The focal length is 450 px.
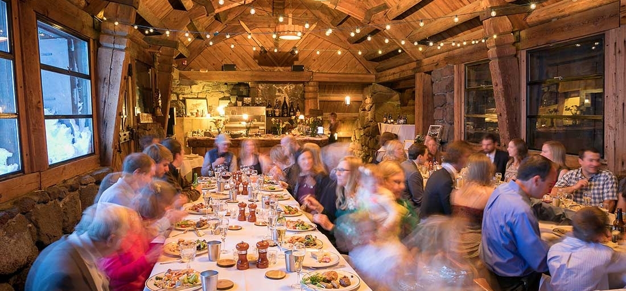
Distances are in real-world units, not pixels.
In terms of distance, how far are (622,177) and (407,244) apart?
129 inches

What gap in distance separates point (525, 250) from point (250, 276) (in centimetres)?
172

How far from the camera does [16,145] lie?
3.98 meters

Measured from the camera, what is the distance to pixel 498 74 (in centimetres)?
688

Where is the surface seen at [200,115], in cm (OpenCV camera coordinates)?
(-334, -87, 1328)

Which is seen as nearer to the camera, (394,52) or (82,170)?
(82,170)

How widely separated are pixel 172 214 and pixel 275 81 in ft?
33.9

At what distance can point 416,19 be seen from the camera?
29.2ft

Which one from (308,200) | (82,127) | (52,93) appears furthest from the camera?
(82,127)

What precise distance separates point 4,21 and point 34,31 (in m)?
0.41

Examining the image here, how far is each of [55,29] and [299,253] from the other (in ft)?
13.7

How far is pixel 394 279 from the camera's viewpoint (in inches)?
114

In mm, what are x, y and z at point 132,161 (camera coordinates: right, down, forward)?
(-1364, 120, 3393)

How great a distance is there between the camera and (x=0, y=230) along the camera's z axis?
3.28 m

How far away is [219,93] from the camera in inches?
536

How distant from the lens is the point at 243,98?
13.7m

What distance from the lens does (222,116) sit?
1344 centimetres

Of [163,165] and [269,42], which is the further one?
[269,42]

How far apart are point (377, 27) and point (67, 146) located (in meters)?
6.69

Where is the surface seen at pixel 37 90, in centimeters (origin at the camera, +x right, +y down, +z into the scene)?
(-262, -52, 427)

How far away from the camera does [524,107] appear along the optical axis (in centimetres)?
680

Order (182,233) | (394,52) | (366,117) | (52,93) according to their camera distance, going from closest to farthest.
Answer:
(182,233)
(52,93)
(394,52)
(366,117)

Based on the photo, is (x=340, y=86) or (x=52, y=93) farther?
(x=340, y=86)
